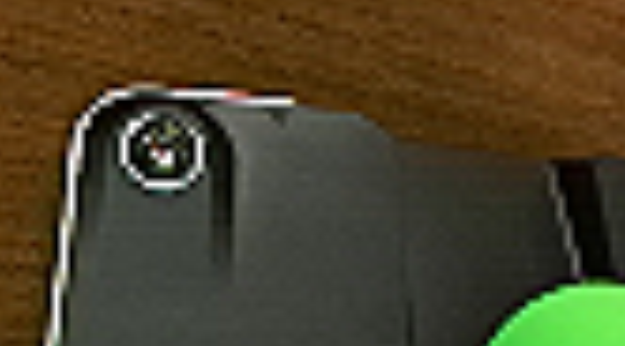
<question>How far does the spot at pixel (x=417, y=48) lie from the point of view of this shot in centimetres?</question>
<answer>71.0</answer>
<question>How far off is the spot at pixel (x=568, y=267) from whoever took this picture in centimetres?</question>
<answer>57.9</answer>
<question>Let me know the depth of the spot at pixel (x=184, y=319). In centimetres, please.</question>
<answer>43.0</answer>
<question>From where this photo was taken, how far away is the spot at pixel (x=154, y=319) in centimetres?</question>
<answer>42.6</answer>
